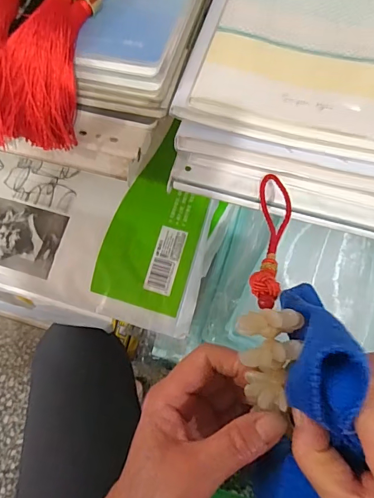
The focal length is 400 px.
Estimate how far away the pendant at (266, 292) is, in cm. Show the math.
Edge pixels: (277, 176), (263, 410)
Physical size ~ 16.0 cm
Size in pixels = sqrt((277 - 263)**2 + (410 - 176)**2) = 234 px
Distance from the camera = focal length * physical size / size in pixels = 400 * 16.0 / 234 = 27.4 cm
